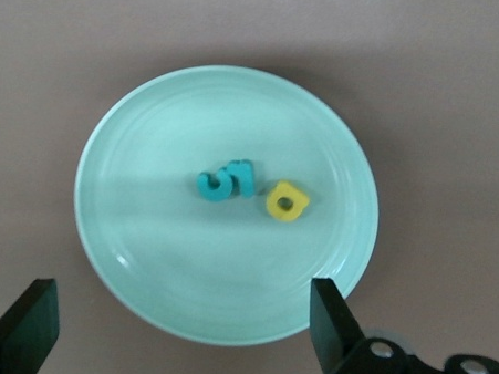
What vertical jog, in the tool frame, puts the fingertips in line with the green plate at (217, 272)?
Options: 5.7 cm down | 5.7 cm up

5.7 cm down

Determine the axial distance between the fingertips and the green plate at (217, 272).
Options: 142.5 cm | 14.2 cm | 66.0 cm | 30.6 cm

14.2 cm

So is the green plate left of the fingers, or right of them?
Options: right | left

right

